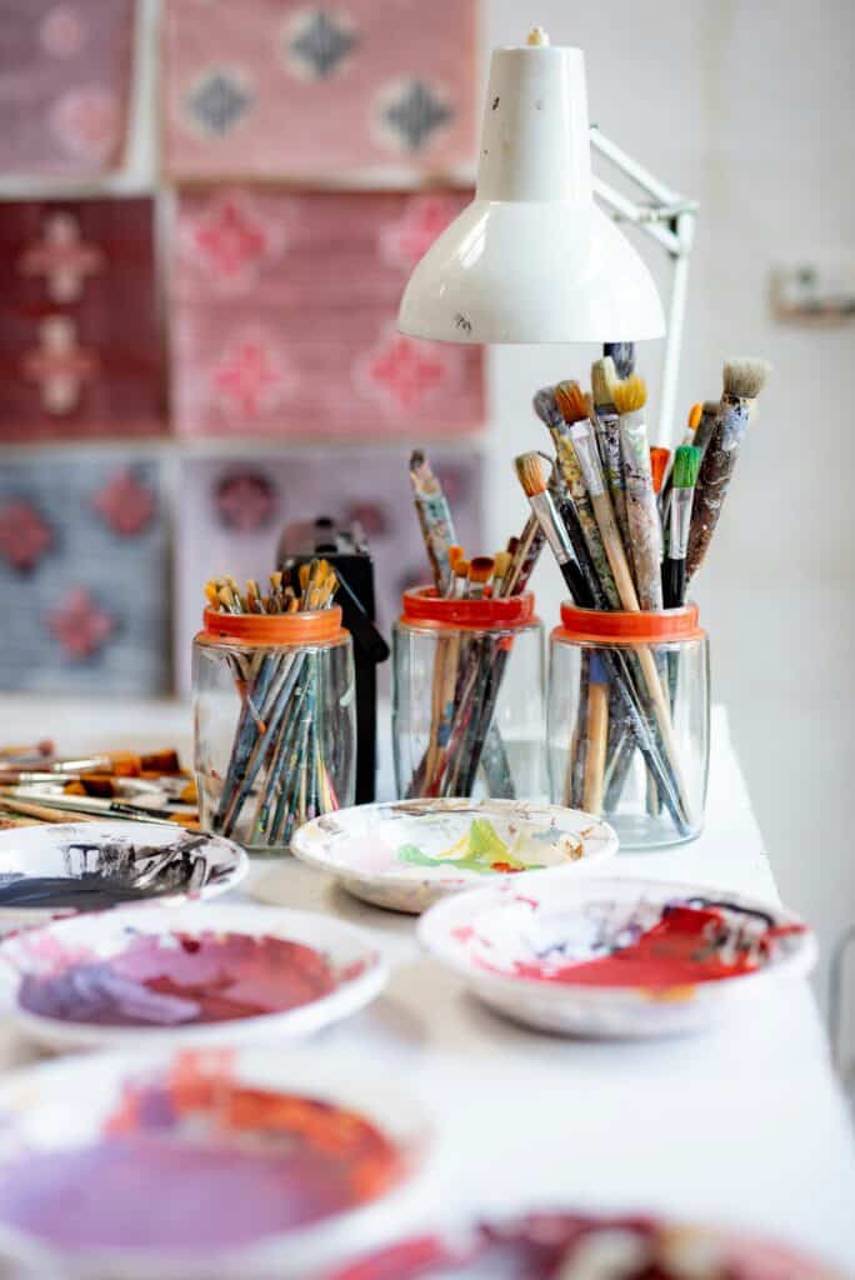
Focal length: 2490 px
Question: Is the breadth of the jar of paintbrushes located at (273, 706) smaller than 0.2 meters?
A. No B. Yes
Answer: B. Yes

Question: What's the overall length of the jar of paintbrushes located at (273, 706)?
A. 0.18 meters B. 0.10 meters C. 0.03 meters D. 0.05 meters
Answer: A. 0.18 meters

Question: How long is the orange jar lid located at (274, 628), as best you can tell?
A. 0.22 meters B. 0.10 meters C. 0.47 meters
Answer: B. 0.10 meters

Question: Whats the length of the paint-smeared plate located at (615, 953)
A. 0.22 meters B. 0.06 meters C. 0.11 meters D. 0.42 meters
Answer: A. 0.22 meters

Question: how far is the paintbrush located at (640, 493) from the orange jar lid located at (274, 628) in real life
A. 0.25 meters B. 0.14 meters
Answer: A. 0.25 meters

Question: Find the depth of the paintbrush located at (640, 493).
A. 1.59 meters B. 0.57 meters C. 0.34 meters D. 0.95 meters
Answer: A. 1.59 meters

